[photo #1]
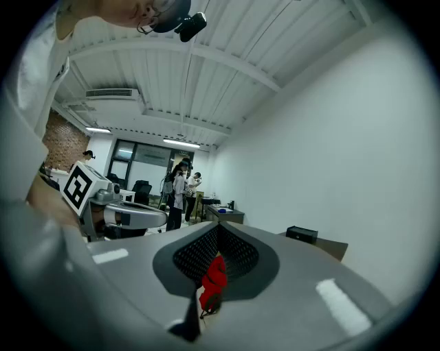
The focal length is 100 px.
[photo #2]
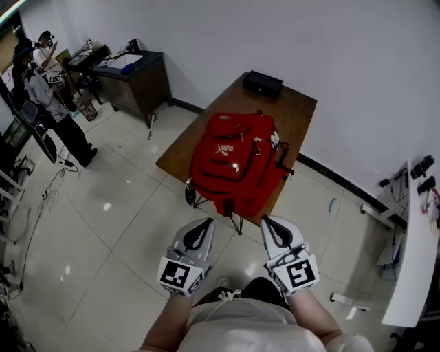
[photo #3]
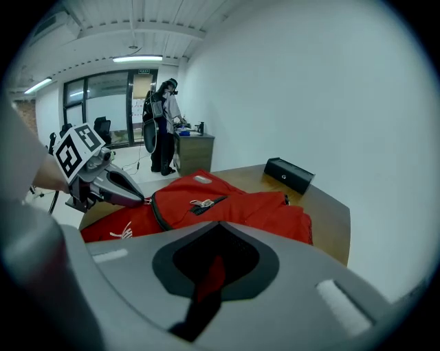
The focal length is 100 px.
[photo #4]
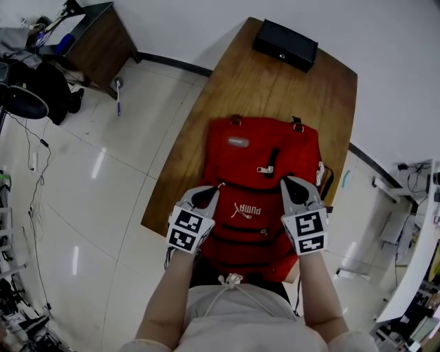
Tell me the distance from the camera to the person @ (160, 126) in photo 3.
Depth: 1.38 meters.
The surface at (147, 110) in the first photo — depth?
2.11 meters, roughly.
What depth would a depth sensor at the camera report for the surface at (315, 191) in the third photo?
Its depth is about 0.43 meters.
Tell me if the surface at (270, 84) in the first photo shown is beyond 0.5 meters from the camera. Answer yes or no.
Yes.
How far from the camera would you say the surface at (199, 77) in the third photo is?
Somewhere near 1.49 meters.
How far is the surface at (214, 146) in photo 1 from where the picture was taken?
Its depth is about 4.08 meters.
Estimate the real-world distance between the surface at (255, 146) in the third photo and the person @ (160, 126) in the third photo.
I get 1.42 meters.
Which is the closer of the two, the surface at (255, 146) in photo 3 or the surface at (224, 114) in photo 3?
The surface at (255, 146) in photo 3 is closer.
